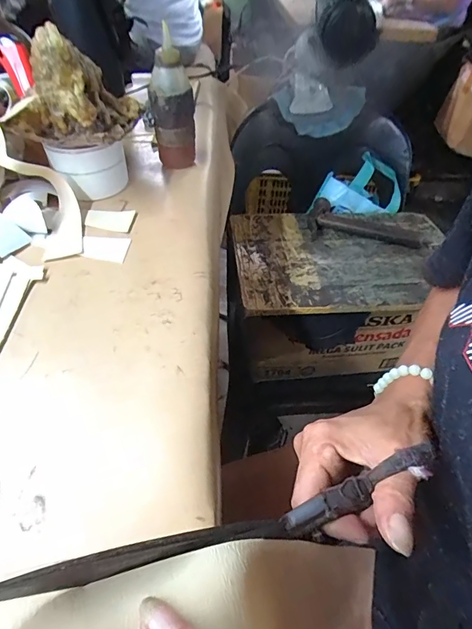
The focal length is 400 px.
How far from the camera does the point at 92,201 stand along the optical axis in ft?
1.529

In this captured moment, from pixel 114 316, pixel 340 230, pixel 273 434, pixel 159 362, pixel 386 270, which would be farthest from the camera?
pixel 273 434

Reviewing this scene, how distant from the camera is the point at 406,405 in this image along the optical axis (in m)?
0.253

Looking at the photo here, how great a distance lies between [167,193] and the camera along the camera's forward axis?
1.576 feet

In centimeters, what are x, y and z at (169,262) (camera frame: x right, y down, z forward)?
(-6.5, -5.0, 39.0)

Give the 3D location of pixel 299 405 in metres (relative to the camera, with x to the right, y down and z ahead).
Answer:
(0.124, 0.179, 0.779)

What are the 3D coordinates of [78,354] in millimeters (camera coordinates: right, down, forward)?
(-123, 31, 312)

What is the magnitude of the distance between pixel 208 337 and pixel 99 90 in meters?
0.296

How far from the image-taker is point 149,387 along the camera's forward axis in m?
0.292

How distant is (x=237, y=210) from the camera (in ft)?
2.537

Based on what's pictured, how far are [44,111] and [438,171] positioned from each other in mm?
1757

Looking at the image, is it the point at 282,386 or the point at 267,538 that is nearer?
the point at 267,538

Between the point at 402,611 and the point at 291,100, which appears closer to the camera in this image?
the point at 402,611

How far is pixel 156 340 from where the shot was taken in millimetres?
322

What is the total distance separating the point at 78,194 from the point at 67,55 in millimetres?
134

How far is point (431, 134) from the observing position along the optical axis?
1690mm

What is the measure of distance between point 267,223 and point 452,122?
1246mm

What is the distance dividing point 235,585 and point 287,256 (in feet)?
1.779

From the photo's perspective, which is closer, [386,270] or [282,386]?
[386,270]

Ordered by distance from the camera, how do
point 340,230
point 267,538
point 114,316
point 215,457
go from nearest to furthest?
point 267,538
point 215,457
point 114,316
point 340,230

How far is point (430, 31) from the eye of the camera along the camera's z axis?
1584 millimetres

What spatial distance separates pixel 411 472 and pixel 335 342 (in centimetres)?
39.9

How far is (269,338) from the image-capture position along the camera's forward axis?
2.154 ft
